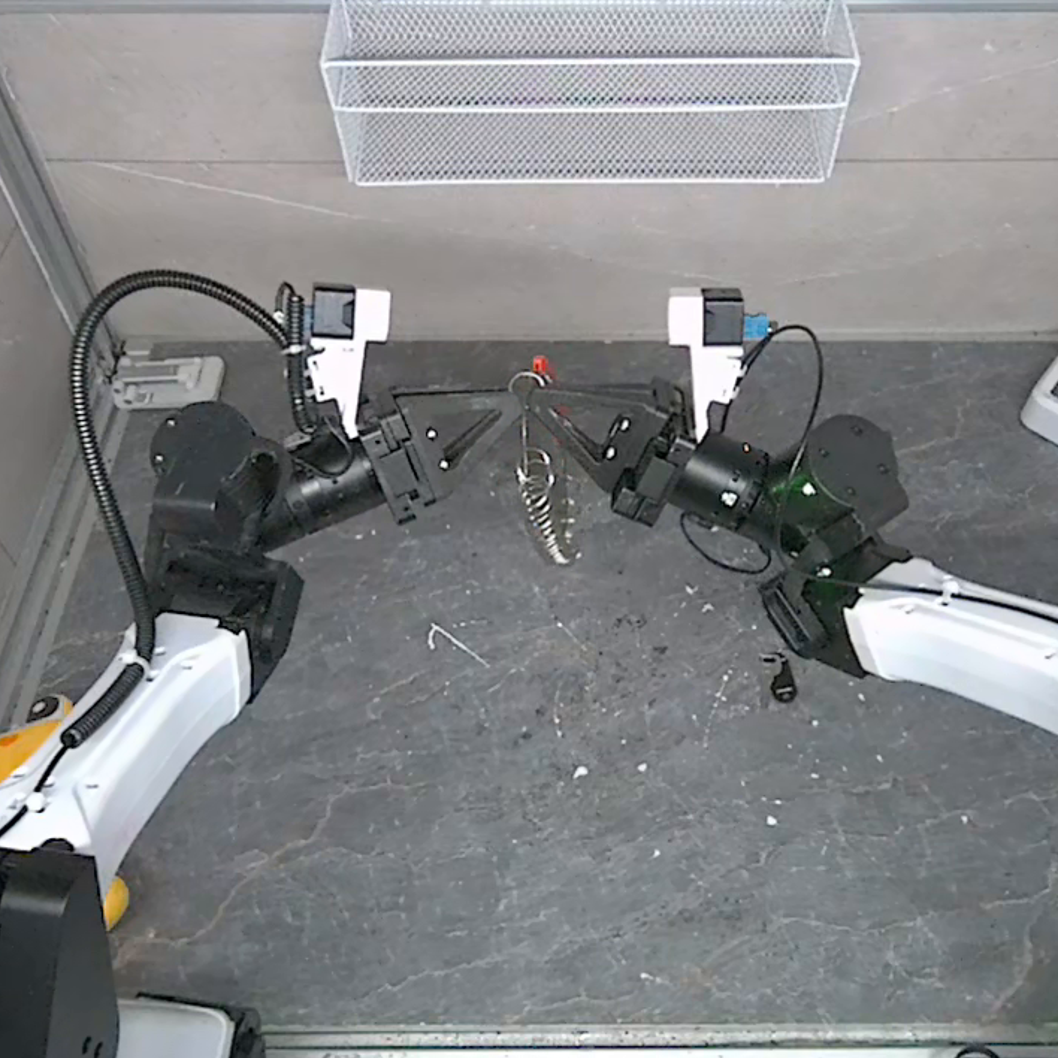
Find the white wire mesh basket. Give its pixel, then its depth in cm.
(416, 96), 96.3 cm
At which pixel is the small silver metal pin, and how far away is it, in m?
(435, 628), 1.002 m
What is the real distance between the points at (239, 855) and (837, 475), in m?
0.577
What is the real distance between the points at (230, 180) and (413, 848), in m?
0.669
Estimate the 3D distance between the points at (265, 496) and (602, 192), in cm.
60.2
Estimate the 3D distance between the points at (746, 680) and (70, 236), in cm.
82.7
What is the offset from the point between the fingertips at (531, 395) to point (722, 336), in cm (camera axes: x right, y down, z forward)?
11.8, -3.4, -3.1
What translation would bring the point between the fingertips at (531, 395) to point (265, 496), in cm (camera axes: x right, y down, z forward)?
-15.1, 6.1, -6.7
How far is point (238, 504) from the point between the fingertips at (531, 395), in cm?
19.3
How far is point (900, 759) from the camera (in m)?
0.924
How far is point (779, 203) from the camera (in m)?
1.130
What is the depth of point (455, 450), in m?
0.717
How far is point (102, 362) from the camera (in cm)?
126.1
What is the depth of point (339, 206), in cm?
113.8
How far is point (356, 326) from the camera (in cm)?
65.6
